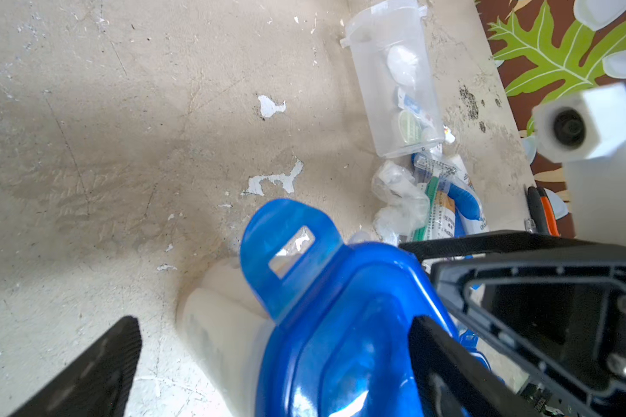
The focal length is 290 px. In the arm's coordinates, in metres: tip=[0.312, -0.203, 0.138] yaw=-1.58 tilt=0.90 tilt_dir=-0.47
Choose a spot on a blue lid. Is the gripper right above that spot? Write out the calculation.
Blue lid: pixel (367, 396)
Going straight down, the gripper lands at: (278, 334)
Gap right in the picture ≈ 0.027 m
Gap up in the picture ≈ -0.019 m
Picture right, in the arm's axes = (cos(yaw), sin(yaw)) = (cos(-1.58), sin(-1.58)) = (-0.009, -1.000)
Picture up, in the arm's axes = (-sin(yaw), cos(yaw)) = (1.000, -0.009)
Move = gap right × picture right + gap up × picture up = 0.027 × (-0.009, -1.000) + (-0.019) × (1.000, -0.009) = (-0.019, -0.027) m
Target = tip + move = (0.312, -0.203) + (-0.019, -0.027) = (0.293, -0.230) m
Distance to move = √((-0.019)² + (-0.027)²) = 0.033 m
Lined up (within 0.02 m)? 0.033 ≥ 0.02, so no
